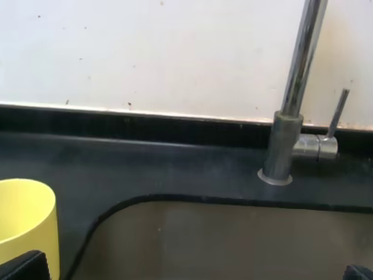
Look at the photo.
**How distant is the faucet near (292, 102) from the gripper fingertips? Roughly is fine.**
Roughly 32 cm

